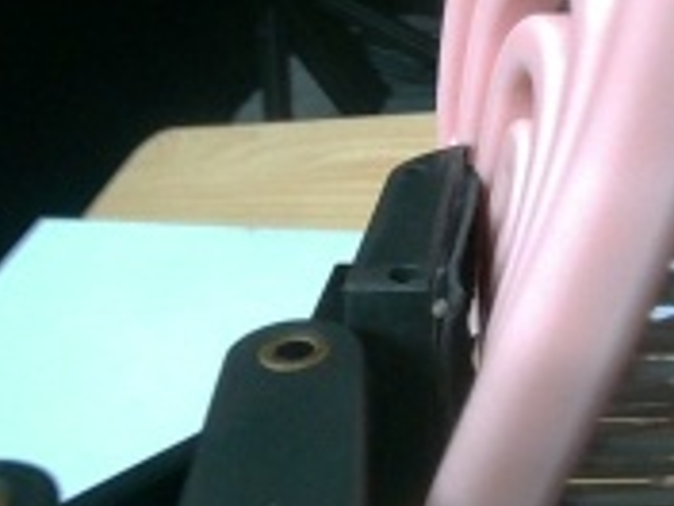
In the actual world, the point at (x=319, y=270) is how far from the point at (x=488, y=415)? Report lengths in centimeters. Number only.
32.4
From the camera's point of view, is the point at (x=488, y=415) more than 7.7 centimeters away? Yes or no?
No
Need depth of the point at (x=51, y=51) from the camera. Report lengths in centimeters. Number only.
126.5
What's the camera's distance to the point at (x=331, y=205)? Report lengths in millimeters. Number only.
443
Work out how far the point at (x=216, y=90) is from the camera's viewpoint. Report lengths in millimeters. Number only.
1505
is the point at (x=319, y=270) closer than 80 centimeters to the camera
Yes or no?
Yes
